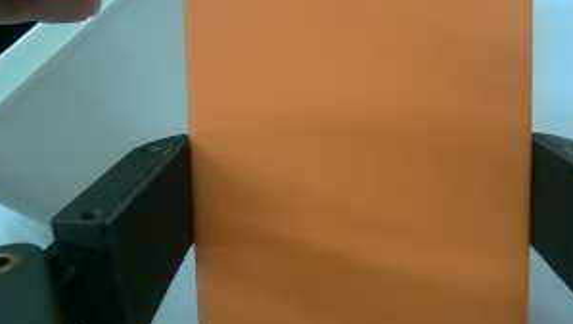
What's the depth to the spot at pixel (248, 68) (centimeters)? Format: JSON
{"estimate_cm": 9.0}

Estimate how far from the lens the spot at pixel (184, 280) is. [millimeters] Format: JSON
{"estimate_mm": 214}

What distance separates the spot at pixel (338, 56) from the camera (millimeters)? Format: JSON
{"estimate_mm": 84}

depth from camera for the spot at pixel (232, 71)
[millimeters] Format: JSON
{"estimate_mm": 93}

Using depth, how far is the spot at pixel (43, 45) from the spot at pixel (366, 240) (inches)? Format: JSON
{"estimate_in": 11.8}

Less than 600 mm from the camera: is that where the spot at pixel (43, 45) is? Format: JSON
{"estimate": true}

